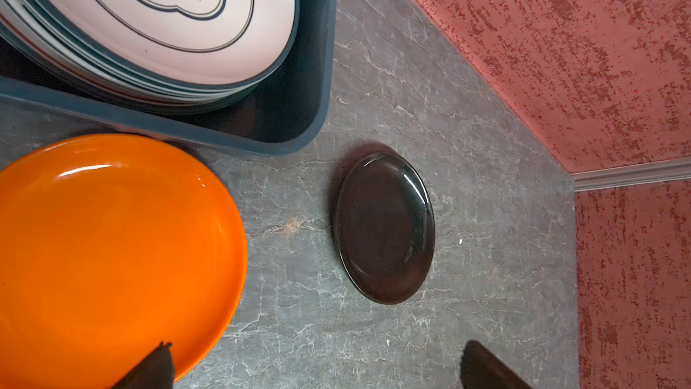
> Camera frame question: should the TCP go up or down to point at the dark teal plastic bin at (323, 68)?
A) up
B) down
A)
> Check whether the black plate at (384, 231) lies right of the TCP.
A) No
B) Yes
B)
> Lateral offset direction of the orange plate at (84, 271) relative to the TCP: left or right?
A) right
B) left
B)
> If the hand keeps moving straight where it points, how far until the fingertips are level with the orange plate at (84, 271)?
A) 4 centimeters
B) 8 centimeters
B)
> fingertips to the black plate at (384, 231), forward component along the gripper's axis only?
A) 10 centimeters
B) 21 centimeters
B)
